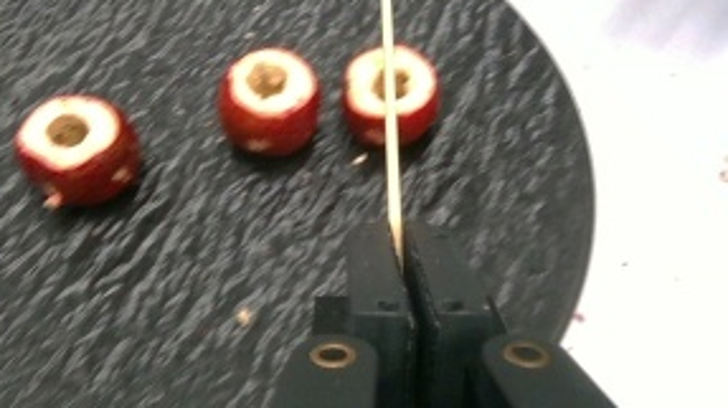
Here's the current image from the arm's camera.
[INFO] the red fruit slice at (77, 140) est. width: 3 cm
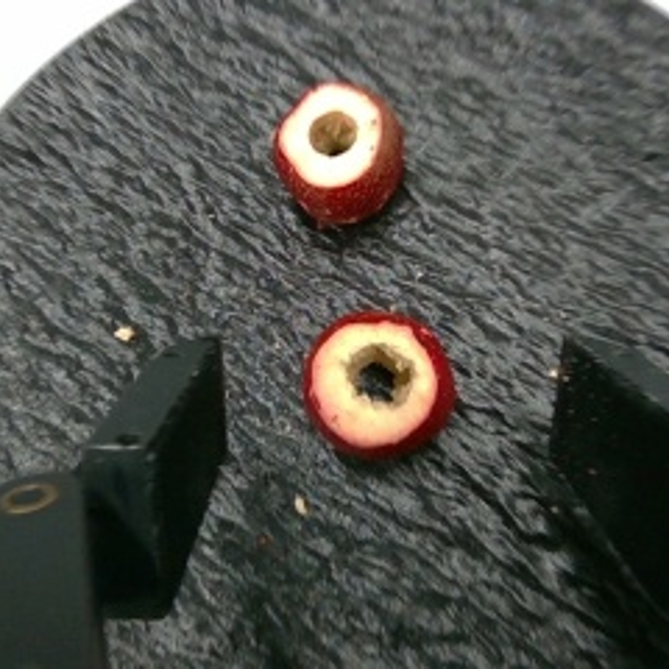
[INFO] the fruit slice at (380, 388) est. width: 3 cm
